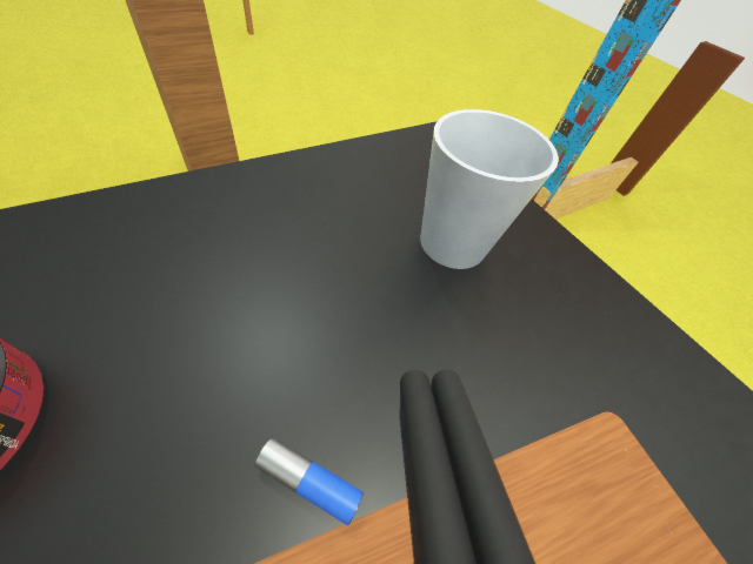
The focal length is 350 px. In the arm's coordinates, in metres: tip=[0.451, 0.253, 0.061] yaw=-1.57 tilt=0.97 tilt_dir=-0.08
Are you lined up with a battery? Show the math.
Battery: at (310, 479)
Spot straight below the gripper: (388, 457)
Gap right in the picture: about -0.038 m
Gap up in the picture: about -0.012 m
Picture right, in the arm's axes = (cos(yaw), sin(yaw)) = (cos(-1.57), sin(-1.57)) = (0.001, -1.000)
Picture up, in the arm's axes = (-sin(yaw), cos(yaw)) = (1.000, 0.001)
Move = gap right * picture right + gap up * picture up = -0.038 * (0.001, -1.000) + (-0.012) * (1.000, 0.001) = (-0.012, 0.038) m
Target = tip + move = (0.451, 0.253) + (-0.012, 0.038) = (0.439, 0.291) m
Length of the move = sqrt((-0.012)^2 + 0.038^2) = 0.040 m
Lined up (within 0.02 m)? 0.040 >= 0.02, so no
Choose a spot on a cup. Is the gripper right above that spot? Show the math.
Cup: at (475, 195)
Spot straight below the gripper: (388, 457)
Gap right in the picture: about 0.043 m
Gap up in the picture: about 0.123 m
Picture right, in the arm's axes = (cos(yaw), sin(yaw)) = (cos(-1.57), sin(-1.57)) = (0.001, -1.000)
Picture up, in the arm's axes = (-sin(yaw), cos(yaw)) = (1.000, 0.001)
Move = gap right * picture right + gap up * picture up = 0.043 * (0.001, -1.000) + 0.123 * (1.000, 0.001) = (0.123, -0.043) m
Target = tip + move = (0.451, 0.253) + (0.123, -0.043) = (0.574, 0.210) m
Length of the move = sqrt(0.123^2 + (-0.043)^2) = 0.130 m
Lined up (within 0.02 m)? 0.130 >= 0.02, so no
